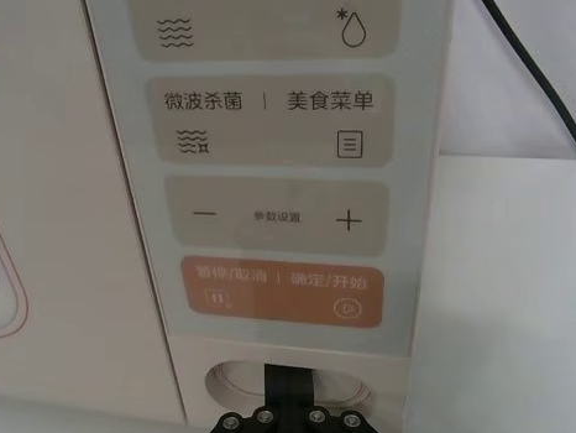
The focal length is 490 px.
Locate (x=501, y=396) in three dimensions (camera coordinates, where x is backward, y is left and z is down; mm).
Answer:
(-217, -93, 78)

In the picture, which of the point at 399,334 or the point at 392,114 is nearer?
the point at 392,114

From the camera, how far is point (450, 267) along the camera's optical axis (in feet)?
0.959

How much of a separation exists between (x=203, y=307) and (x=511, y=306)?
0.599 feet

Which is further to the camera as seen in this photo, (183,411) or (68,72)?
(183,411)

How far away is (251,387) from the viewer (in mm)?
180

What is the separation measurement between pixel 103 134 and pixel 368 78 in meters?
0.069

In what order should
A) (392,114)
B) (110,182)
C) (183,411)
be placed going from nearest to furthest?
(392,114) < (110,182) < (183,411)

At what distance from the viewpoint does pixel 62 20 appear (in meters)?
0.110

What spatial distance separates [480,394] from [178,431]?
0.132m

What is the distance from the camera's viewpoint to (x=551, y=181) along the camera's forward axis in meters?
0.374

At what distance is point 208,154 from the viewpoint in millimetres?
123

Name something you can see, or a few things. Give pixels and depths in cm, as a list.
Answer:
- button (240,379): 17.6 cm

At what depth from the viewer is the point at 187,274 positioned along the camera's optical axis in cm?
14.6

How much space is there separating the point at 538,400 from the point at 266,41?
195 millimetres

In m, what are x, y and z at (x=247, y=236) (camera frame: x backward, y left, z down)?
(-0.135, 0.011, 0.006)

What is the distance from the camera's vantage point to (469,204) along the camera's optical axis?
1.150ft

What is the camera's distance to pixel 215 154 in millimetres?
123
